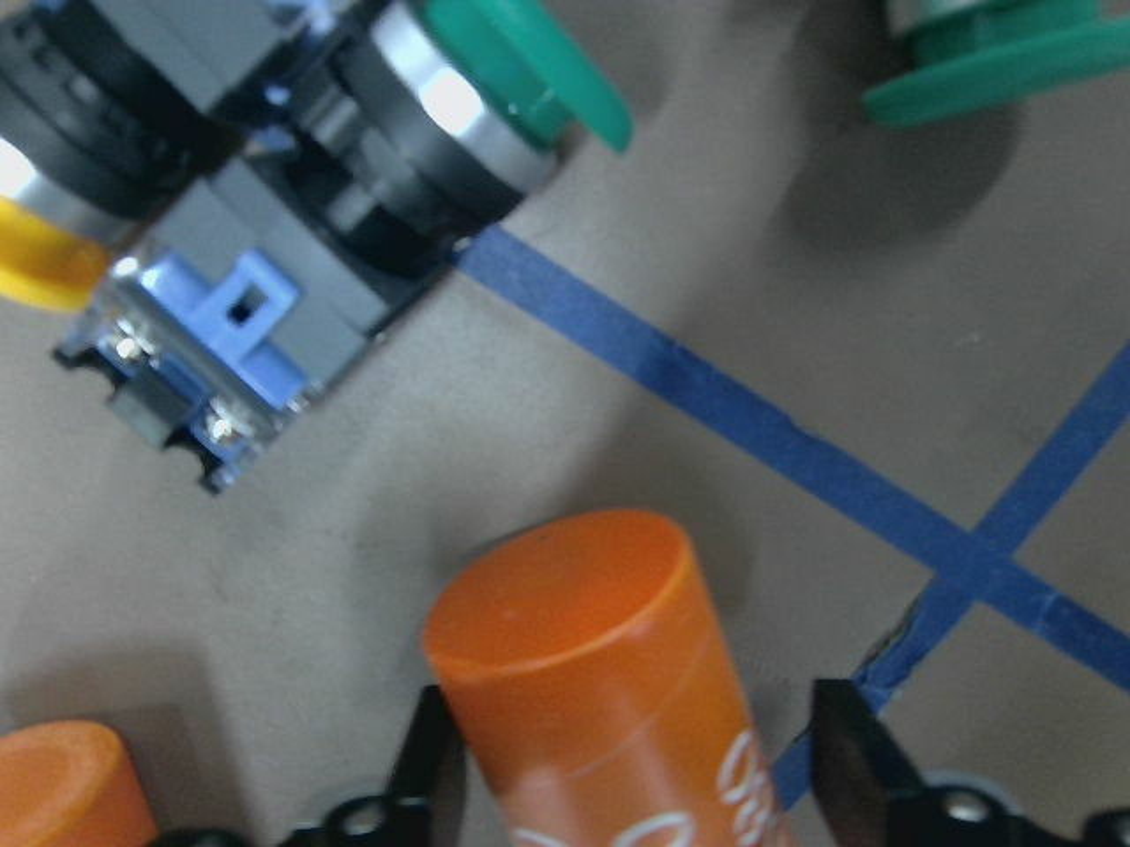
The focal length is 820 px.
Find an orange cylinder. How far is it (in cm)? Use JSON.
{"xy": [578, 657], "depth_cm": 11.1}
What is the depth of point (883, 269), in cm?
14.2
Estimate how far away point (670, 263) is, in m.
0.141
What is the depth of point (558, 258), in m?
0.141
